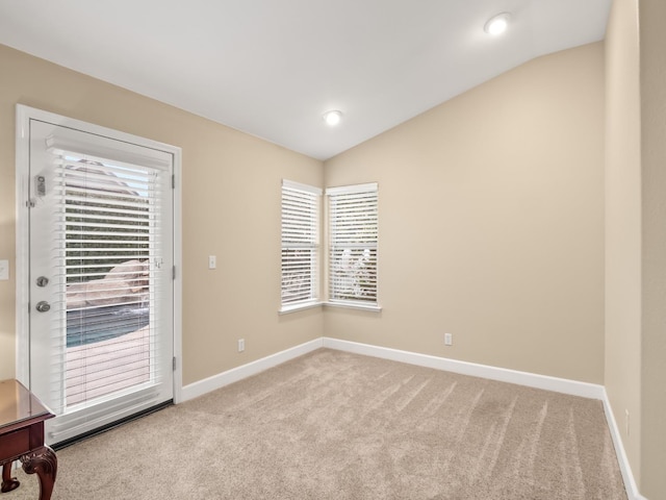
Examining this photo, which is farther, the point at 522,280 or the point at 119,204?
the point at 522,280

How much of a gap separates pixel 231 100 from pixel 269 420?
2595 mm

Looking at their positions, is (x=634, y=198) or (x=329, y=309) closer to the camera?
(x=634, y=198)

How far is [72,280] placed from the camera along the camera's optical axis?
2.24m

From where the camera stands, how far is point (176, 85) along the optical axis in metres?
2.62

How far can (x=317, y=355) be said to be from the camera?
4176 mm

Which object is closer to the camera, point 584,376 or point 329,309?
point 584,376

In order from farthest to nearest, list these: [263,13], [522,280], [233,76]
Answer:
1. [522,280]
2. [233,76]
3. [263,13]

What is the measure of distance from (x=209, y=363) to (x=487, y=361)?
2.68 metres

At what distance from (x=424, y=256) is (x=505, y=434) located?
1.86 meters

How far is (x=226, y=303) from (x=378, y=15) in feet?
8.70

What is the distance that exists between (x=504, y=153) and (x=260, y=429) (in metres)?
3.23

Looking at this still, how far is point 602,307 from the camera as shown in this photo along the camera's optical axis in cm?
295

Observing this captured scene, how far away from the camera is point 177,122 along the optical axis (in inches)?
112

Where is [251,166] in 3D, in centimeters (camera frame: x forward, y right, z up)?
(352, -83, 85)

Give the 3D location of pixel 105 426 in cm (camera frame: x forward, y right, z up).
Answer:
(243, -160, -124)

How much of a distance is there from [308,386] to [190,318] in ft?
4.06

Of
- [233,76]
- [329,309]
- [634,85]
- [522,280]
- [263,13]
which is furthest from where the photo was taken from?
[329,309]

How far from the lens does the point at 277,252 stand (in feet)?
12.8

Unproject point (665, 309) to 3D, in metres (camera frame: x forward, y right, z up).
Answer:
(1.53, 1.47, -0.27)

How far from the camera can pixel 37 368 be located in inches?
82.3

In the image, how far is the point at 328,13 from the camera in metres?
2.24

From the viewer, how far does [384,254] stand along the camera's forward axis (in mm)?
4062
